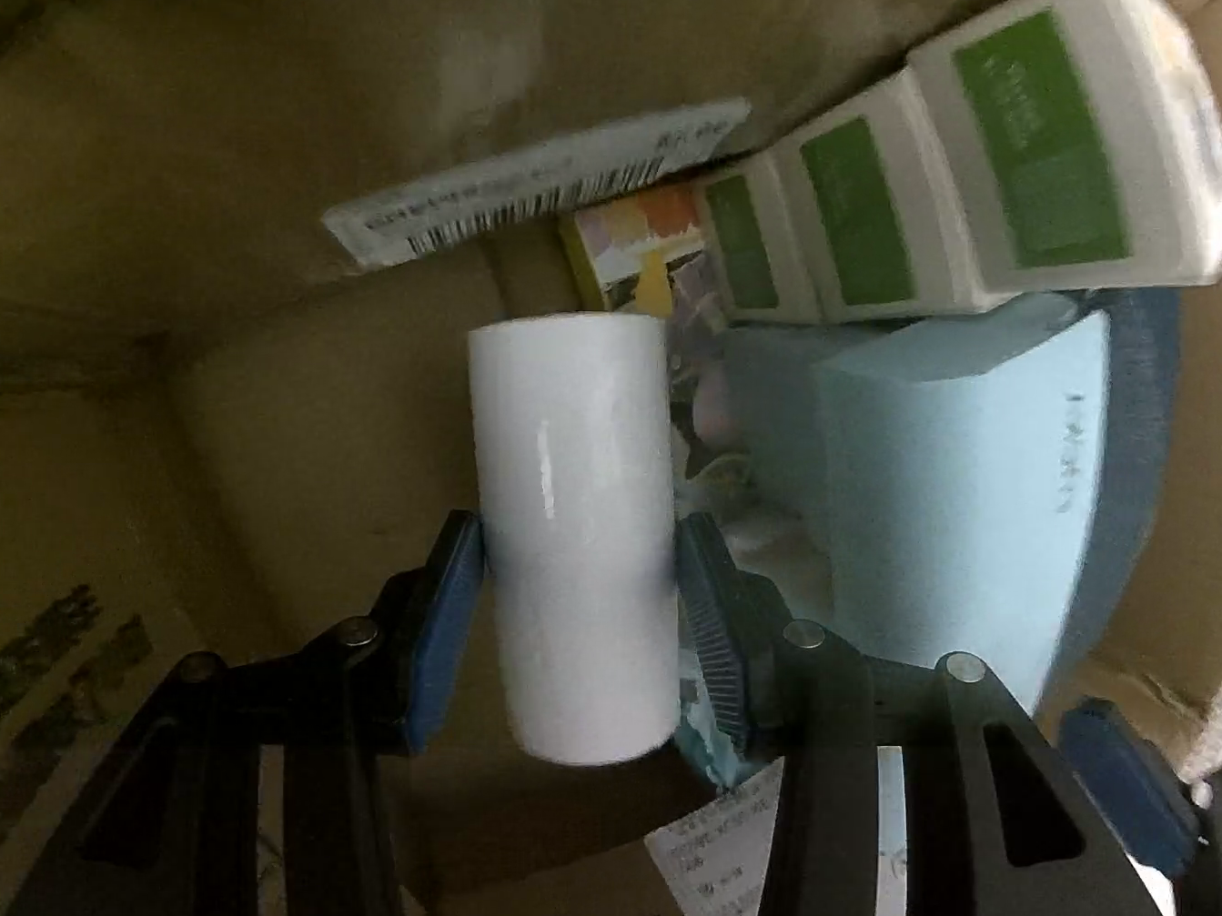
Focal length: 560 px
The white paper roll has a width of 3.7 centimetres.
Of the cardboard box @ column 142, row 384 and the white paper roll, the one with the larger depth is the cardboard box.
